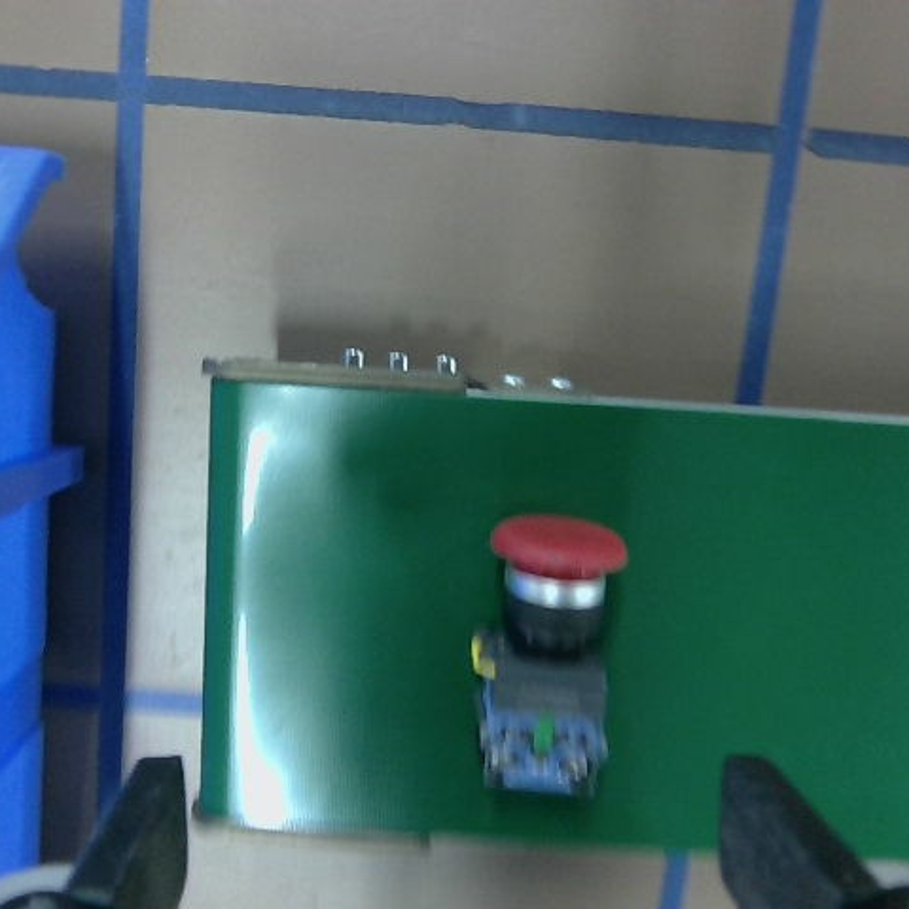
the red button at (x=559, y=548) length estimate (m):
0.04
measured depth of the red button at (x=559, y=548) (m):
0.27
